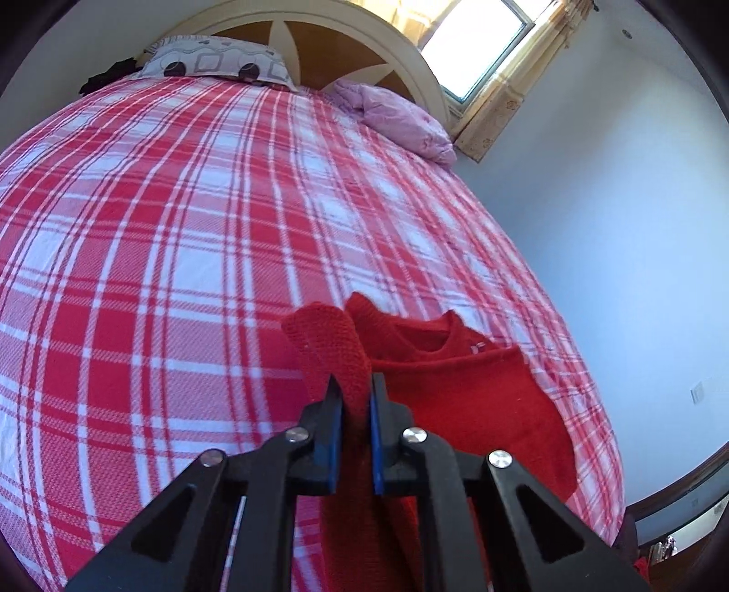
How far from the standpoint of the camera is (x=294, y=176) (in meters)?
0.382

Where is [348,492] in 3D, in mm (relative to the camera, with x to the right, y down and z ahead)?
(-4, 83, 109)

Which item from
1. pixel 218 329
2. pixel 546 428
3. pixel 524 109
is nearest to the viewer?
pixel 218 329

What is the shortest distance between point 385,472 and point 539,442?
0.312 m

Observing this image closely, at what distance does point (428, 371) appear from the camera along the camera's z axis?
0.797 ft

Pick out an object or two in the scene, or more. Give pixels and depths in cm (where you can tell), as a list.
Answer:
- plaid bedspread [191, 255]: 20.3 cm
- small pale tag [478, 347]: 32.4 cm
- red knitted sweater [479, 392]: 26.6 cm
- headboard [318, 50]

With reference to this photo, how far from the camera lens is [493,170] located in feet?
5.720

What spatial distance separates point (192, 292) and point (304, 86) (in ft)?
4.674

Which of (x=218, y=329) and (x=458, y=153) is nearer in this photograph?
(x=218, y=329)

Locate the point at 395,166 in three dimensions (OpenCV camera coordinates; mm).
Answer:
(110, -407, 708)

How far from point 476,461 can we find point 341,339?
86 millimetres

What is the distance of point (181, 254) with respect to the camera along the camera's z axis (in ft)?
0.650

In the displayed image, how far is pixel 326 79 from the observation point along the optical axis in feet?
3.456

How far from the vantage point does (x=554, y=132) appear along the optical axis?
134.8cm

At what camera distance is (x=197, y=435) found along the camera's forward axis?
135mm

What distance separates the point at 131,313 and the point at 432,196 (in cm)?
72.9

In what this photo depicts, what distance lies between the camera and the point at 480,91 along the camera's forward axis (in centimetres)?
119.6

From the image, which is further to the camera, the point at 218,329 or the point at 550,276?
the point at 550,276
